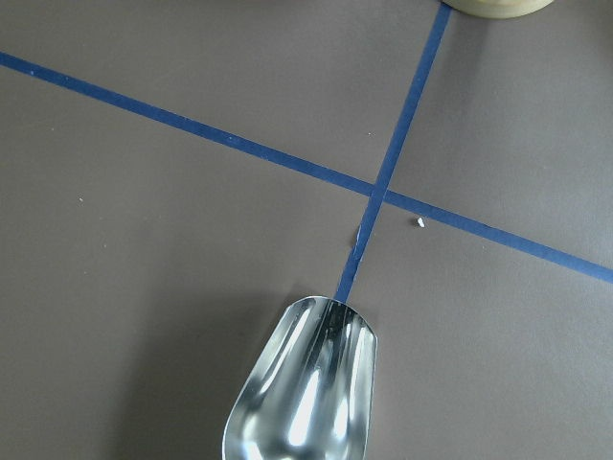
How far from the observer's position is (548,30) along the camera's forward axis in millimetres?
348

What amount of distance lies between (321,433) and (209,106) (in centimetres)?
25.6

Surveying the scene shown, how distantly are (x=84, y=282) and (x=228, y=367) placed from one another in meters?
0.13

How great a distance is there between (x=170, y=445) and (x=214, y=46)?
1.013 feet

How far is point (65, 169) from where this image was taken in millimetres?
343

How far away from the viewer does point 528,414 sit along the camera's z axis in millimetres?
338

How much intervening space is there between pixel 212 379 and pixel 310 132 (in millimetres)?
205

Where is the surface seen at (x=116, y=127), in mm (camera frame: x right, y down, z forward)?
(-149, -78, 344)

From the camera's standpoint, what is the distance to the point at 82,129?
34.4 cm

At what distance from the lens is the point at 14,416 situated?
0.34m

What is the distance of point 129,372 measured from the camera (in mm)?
338

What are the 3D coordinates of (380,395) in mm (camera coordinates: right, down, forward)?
(56, 128, 339)

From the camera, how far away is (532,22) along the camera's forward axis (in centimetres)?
34.8

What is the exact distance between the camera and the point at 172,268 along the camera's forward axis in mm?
341

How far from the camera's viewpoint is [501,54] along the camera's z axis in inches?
13.68

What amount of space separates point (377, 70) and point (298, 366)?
9.15 inches

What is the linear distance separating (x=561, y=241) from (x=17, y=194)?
423 millimetres

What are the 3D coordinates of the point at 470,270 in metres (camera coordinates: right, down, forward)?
(0.126, 0.032, 0.341)
